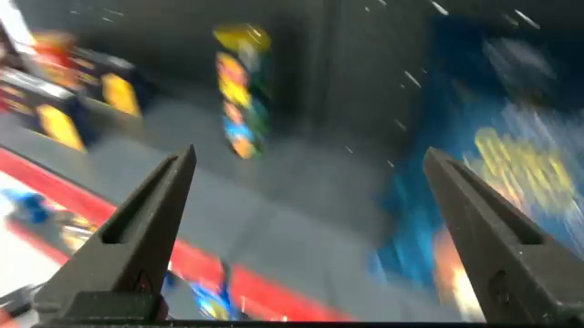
> How much further from the lens than the blue bags at 493,164 is the dark blue boxes at 71,111? Answer in cm. Return JSON.
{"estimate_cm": 22}
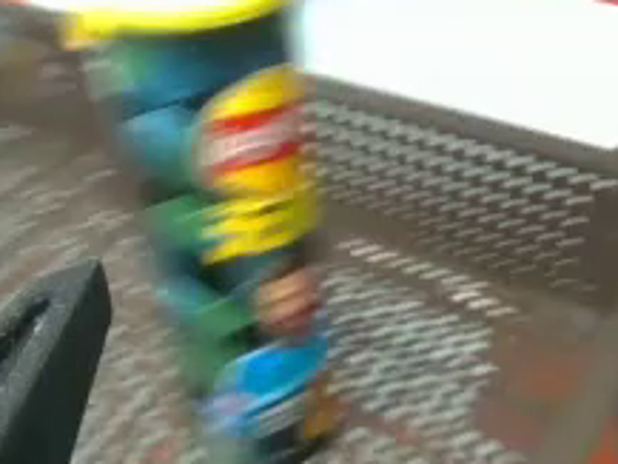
> How much further from the lens than the spot at pixel 215,24 is the spot at pixel 445,280? Answer in cm. Return JSON.
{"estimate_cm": 21}
